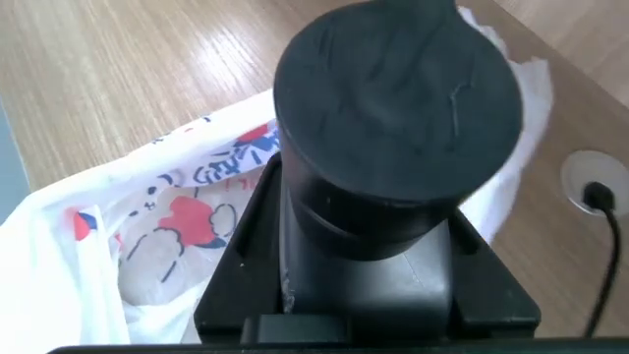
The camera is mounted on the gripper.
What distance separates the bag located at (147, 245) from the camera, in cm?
24.6 cm
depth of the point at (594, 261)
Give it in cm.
23.1 cm
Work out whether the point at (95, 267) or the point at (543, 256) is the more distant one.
The point at (543, 256)
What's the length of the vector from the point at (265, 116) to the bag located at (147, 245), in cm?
13.6 cm
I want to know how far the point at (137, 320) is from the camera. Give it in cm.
22.8 cm
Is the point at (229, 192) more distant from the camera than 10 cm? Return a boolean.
True
